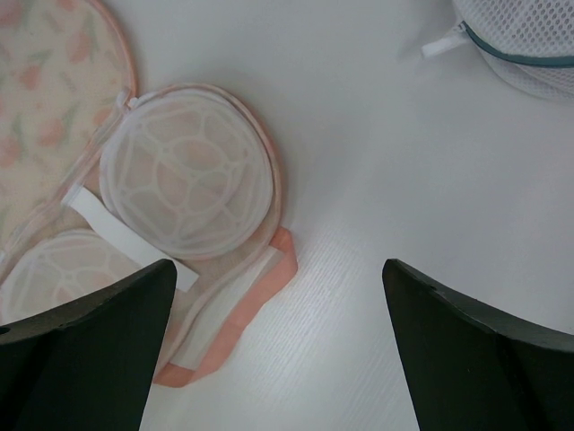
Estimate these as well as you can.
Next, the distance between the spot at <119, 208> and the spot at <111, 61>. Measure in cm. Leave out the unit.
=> 13.8
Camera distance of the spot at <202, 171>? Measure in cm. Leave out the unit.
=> 32.7
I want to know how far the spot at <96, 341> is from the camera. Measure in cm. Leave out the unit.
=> 8.6
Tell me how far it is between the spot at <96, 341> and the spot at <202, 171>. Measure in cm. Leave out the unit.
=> 25.4
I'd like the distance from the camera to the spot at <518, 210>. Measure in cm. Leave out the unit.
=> 34.1
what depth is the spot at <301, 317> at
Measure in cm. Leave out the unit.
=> 34.3
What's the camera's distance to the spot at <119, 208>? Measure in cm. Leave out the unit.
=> 31.4
